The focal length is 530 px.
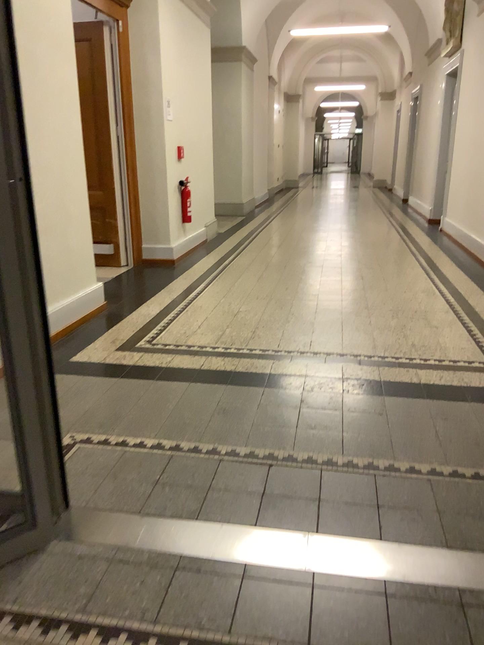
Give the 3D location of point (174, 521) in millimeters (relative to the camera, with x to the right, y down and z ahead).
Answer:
(-222, 684, 1771)

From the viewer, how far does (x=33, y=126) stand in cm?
331

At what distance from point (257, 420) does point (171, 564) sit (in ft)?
3.07

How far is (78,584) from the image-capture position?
151cm

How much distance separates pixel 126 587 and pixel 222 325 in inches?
94.0

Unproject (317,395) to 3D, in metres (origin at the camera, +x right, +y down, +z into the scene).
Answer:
(0.39, 0.40, 2.69)

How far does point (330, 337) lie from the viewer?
3529mm

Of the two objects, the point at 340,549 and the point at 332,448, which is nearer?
the point at 340,549

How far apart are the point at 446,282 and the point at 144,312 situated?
2737 mm

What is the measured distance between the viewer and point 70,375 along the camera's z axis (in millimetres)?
2971

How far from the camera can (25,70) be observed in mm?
3182

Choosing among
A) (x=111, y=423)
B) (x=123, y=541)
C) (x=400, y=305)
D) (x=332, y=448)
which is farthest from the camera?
(x=400, y=305)

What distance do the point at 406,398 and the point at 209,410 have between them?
98 cm

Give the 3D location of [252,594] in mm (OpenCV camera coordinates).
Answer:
(30, 765, 1463)

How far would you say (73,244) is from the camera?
3.73 m

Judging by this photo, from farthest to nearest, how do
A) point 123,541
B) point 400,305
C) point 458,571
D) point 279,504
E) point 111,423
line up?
point 400,305 → point 111,423 → point 279,504 → point 123,541 → point 458,571

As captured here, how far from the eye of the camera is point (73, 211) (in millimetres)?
3688

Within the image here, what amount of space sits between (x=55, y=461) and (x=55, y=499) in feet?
0.41

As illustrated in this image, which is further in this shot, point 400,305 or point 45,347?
point 400,305

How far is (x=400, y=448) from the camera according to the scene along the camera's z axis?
220 cm

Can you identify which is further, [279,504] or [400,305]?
[400,305]

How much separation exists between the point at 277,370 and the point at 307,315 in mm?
1075

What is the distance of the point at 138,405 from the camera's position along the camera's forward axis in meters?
2.60
